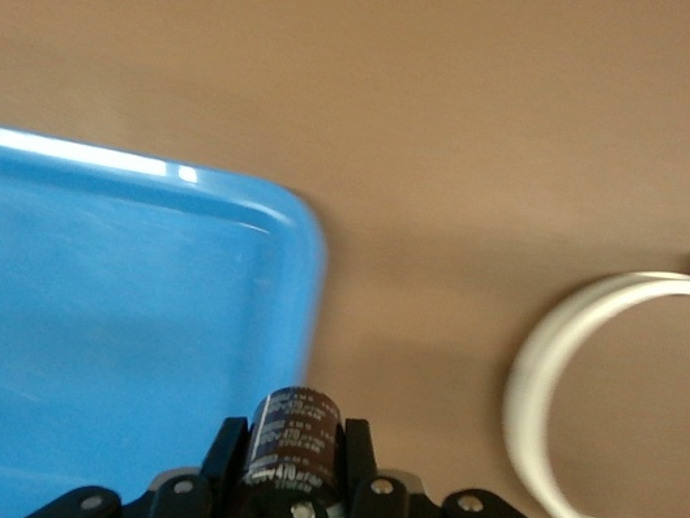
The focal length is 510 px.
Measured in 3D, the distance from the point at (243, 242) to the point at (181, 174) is 50 mm.
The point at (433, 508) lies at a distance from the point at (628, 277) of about 231 mm.
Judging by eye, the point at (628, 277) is 293 mm from the camera.
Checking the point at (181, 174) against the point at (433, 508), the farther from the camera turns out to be the point at (181, 174).
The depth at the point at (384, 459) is 292 mm.
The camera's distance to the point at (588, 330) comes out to 295 mm.
